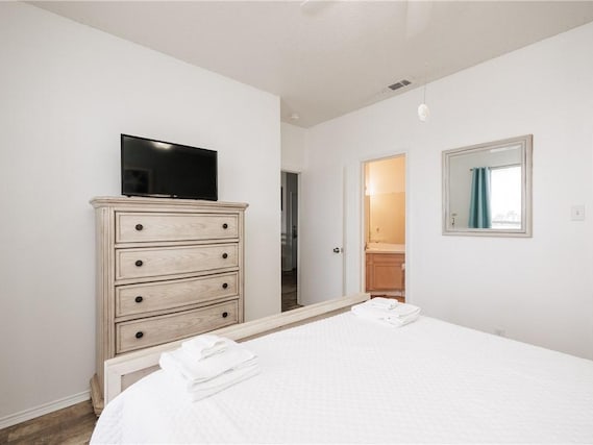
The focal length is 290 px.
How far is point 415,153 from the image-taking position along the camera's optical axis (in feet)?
10.4

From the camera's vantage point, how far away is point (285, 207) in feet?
21.7

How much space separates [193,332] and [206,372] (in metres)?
1.22

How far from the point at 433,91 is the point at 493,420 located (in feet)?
9.77

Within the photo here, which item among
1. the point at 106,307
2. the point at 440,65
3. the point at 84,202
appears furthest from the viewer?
the point at 440,65

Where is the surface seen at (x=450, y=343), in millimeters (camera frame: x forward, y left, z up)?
(1398, -725, -570)

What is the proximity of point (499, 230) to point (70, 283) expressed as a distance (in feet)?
11.2

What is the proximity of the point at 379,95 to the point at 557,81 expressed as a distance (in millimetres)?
1510

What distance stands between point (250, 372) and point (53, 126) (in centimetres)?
213

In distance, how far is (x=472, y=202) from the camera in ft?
9.02

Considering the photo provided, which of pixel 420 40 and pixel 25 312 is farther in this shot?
pixel 420 40

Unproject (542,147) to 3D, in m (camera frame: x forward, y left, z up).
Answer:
(2.35, -1.93, 0.59)

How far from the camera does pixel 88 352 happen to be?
6.93 feet

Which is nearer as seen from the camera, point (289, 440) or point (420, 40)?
point (289, 440)

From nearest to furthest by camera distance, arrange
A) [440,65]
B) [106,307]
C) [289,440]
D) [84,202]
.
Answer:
[289,440]
[106,307]
[84,202]
[440,65]

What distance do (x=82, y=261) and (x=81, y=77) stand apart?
132 cm

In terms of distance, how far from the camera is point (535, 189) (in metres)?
2.38

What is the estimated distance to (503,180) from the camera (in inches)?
101

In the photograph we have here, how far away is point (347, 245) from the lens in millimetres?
3853

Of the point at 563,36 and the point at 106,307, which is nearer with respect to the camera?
the point at 106,307

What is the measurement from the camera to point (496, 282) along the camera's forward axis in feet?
8.48

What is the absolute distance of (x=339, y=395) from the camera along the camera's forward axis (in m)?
0.97

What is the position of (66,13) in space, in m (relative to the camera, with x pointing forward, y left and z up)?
(1.99, 1.58, 1.43)
